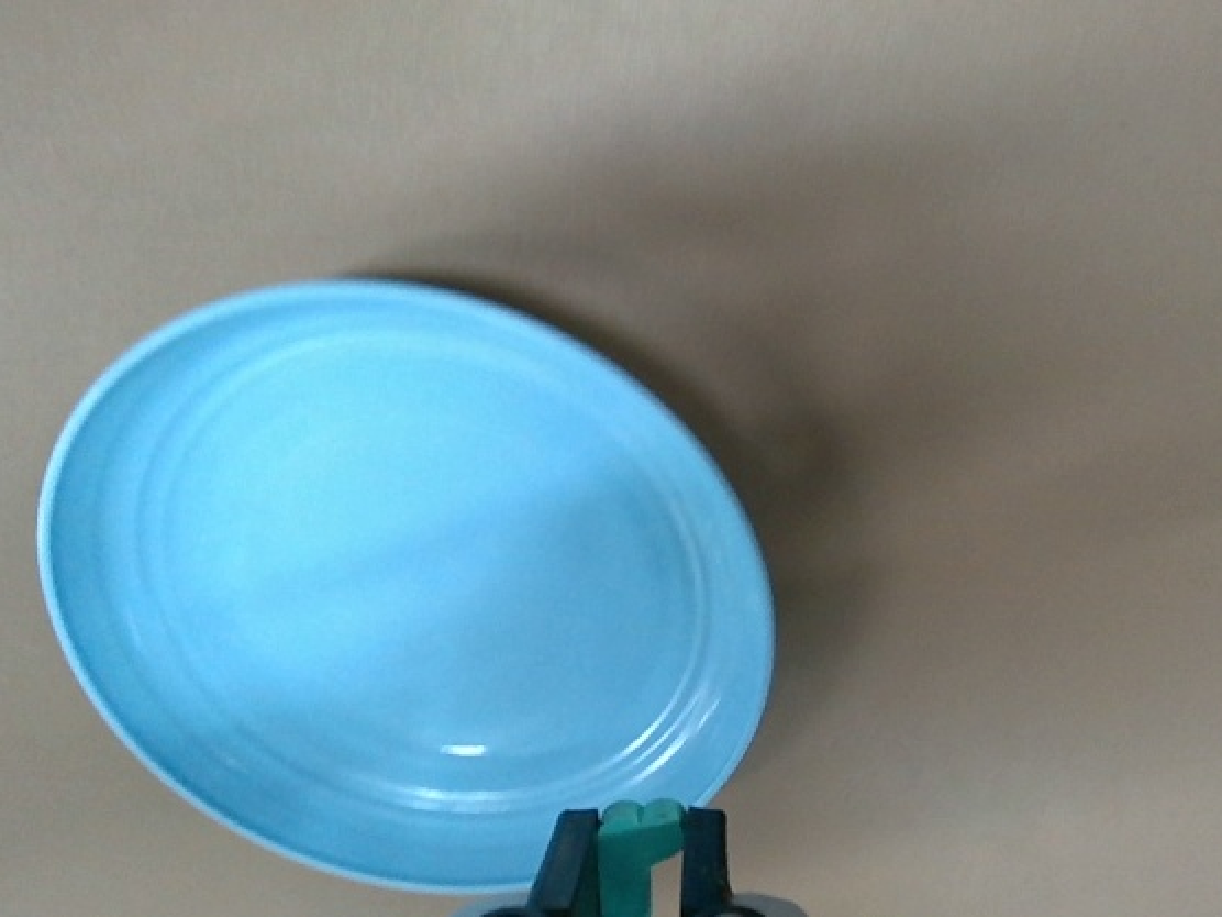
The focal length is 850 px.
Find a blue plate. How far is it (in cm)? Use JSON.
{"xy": [401, 581], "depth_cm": 24.9}
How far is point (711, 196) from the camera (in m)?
0.203
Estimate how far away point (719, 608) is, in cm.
24.0
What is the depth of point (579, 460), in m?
0.229
